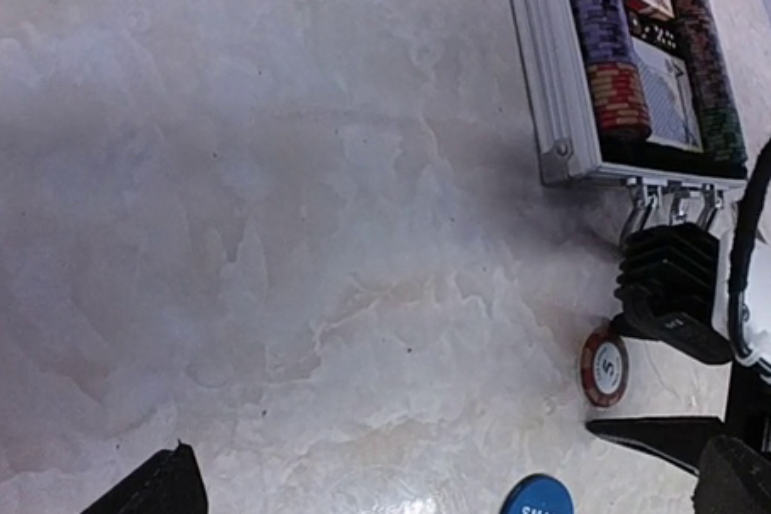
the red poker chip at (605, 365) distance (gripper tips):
210mm.
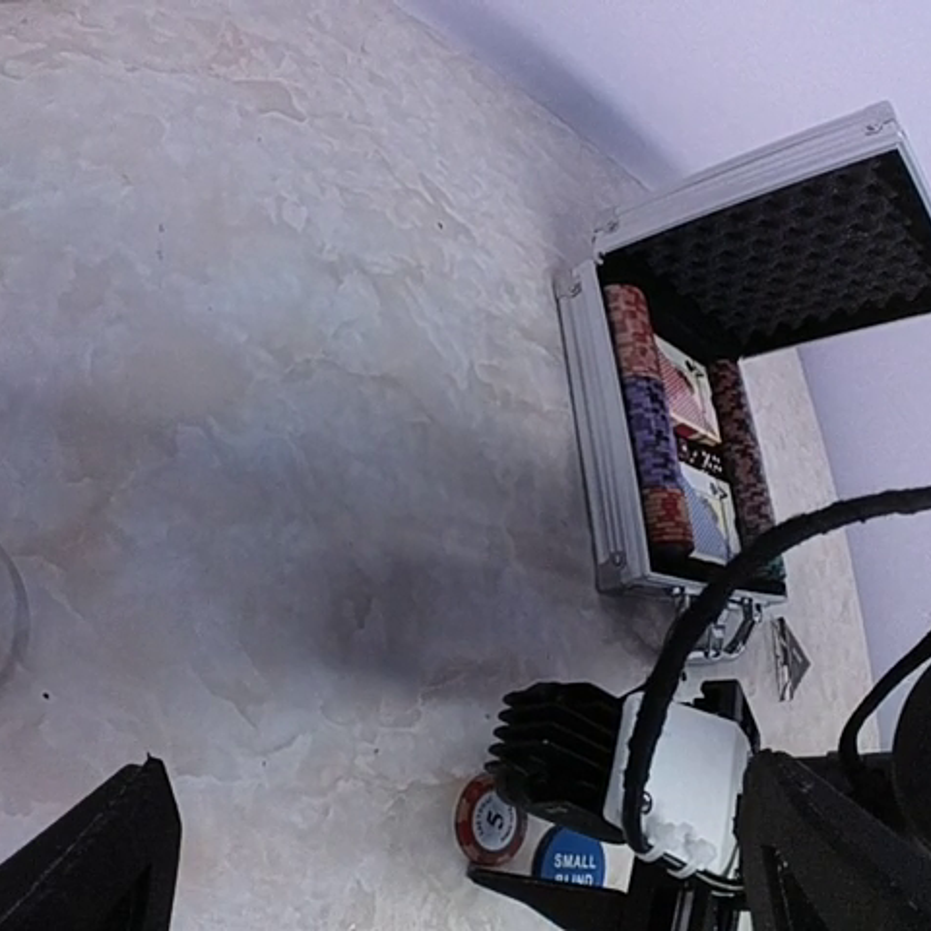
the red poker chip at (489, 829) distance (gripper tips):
190mm.
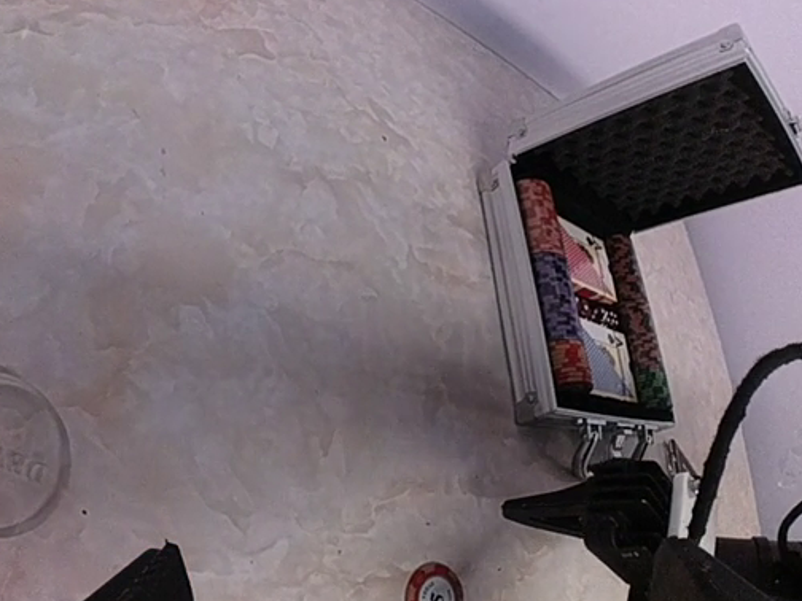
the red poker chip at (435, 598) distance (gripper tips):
208mm.
